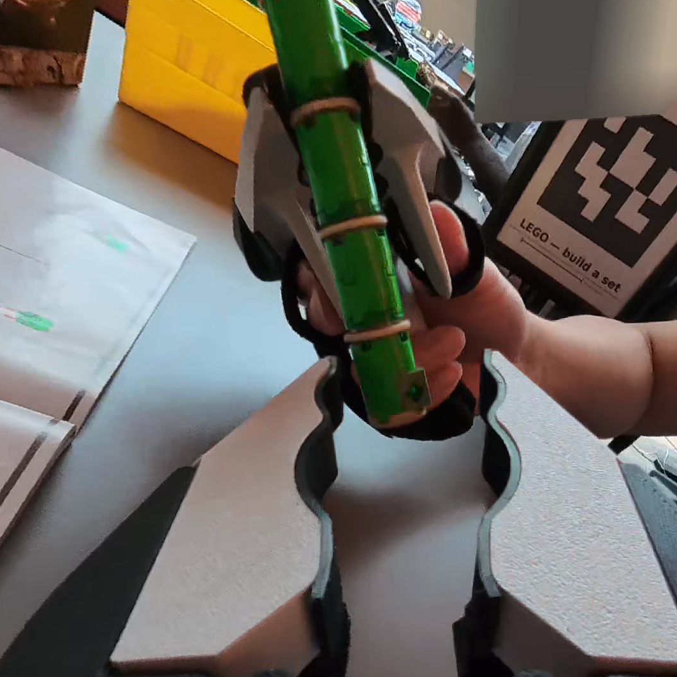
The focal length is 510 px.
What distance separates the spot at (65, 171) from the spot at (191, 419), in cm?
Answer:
21.1 cm.
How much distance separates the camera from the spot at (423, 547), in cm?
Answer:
23.4 cm.
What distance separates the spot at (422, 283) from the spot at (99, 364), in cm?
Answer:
14.3 cm.
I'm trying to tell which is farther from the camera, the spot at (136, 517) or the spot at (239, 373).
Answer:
The spot at (239, 373).
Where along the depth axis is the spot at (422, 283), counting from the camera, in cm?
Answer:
21.7 cm.
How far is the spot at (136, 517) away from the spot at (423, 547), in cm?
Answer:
18.0 cm.
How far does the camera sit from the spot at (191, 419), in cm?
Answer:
23.8 cm.
